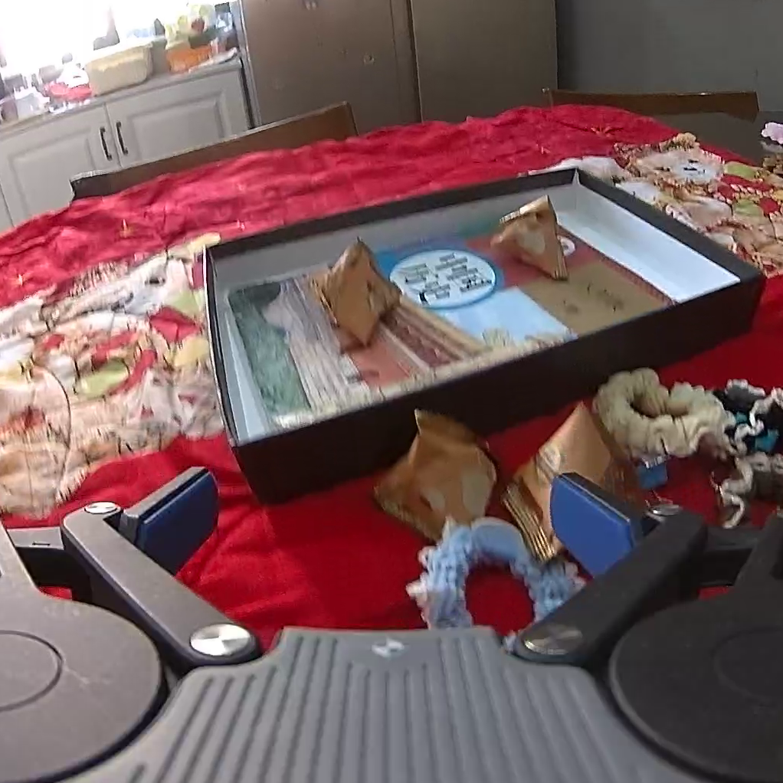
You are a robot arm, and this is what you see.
Input: If the camera were focused on the brown crinkled snack packet at (445,479), would switching to the brown pyramid packet at (526,233) mean focusing farther away?
Output: yes
Input: Using screen coordinates where y increases downward, is the dy needed to move a cursor from the brown pyramid packet at (526,233) to the brown crinkled snack packet at (445,479) positive or negative?
Output: positive
